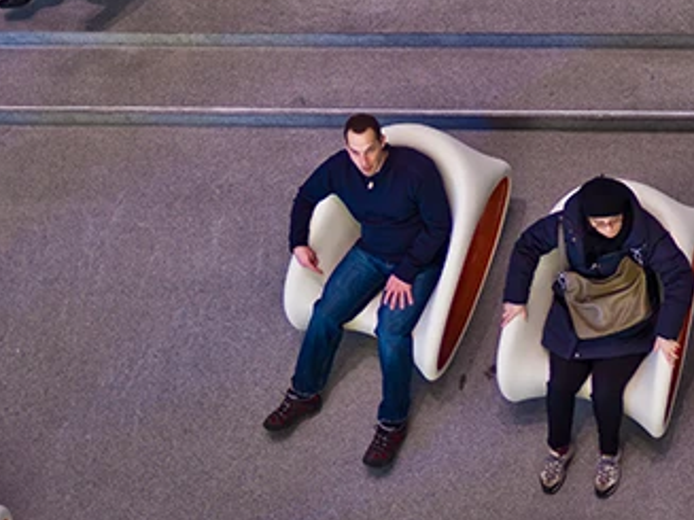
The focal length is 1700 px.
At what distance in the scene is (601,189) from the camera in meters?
5.08

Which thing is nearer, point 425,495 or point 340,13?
point 425,495

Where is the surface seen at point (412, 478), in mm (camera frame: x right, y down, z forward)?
(221, 738, 5739)

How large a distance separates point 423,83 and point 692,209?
1.29 meters

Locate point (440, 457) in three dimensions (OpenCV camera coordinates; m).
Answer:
(0.32, 0.67, 5.76)

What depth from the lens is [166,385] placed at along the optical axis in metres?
6.14

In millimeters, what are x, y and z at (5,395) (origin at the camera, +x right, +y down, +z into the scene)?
(-1200, 487, 6259)

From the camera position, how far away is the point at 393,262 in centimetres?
571

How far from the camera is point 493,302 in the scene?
19.8 ft

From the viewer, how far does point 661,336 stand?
5.29 m

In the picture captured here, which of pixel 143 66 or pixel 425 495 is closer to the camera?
pixel 425 495

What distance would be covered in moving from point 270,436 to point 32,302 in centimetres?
111

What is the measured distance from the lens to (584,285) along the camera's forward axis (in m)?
5.25

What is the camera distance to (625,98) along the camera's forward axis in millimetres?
6326

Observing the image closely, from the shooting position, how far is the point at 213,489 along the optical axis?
5878mm

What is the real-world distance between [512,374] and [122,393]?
1454 millimetres

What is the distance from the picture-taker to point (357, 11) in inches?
266

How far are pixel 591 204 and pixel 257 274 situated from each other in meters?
1.61

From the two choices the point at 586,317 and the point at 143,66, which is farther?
the point at 143,66

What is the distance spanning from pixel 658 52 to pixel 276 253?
1632 millimetres

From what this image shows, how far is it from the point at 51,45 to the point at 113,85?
0.36 metres
